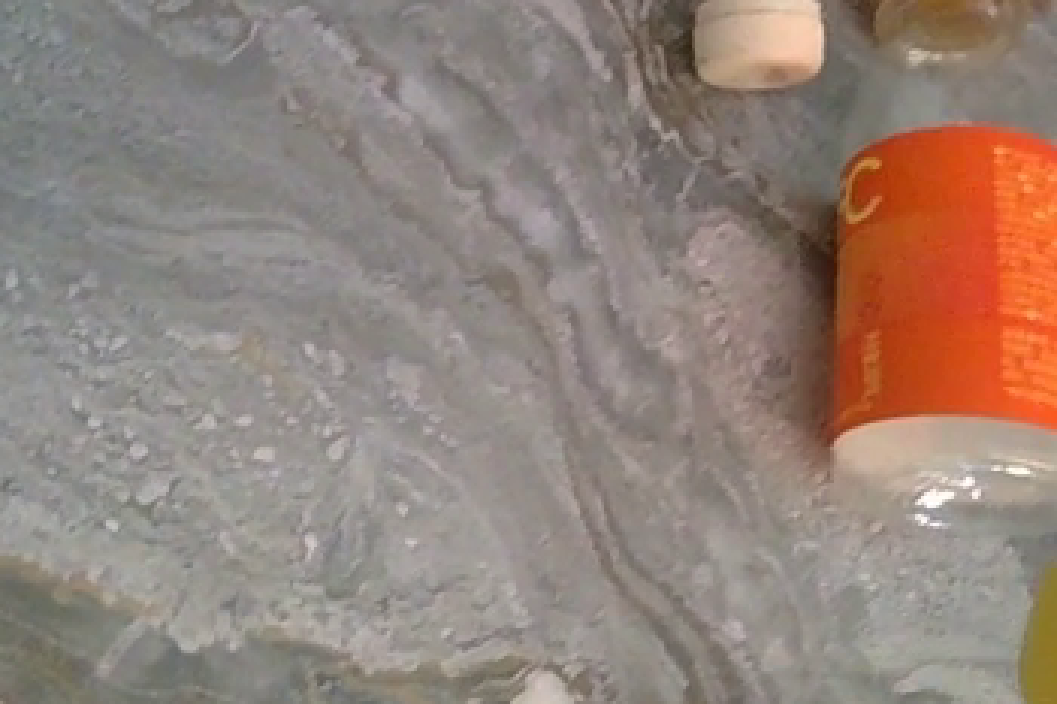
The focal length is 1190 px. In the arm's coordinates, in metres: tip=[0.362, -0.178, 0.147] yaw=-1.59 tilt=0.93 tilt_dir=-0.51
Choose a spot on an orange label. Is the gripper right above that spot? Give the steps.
Orange label: at (964, 318)
Going straight down, the gripper lands at: (30, 613)
Offset right in the image ≈ 0.185 m
Offset up in the image ≈ 0.062 m
Image right, in the arm's axes = (cos(yaw), sin(yaw)) = (cos(-1.59), sin(-1.59)) = (-0.019, -1.000)
Image up, in the arm's axes = (-sin(yaw), cos(yaw)) = (1.000, -0.019)
Move = offset right × image right + offset up × image up = 0.185 × (-0.019, -1.000) + 0.062 × (1.000, -0.019) = (0.058, -0.186) m
New position = tip + move = (0.362, -0.178) + (0.058, -0.186) = (0.420, -0.364) m
Length of the move = √(0.058² + (-0.186)²) = 0.195 m
Lined up (within 0.02 m)? 0.195 ≥ 0.02, so no
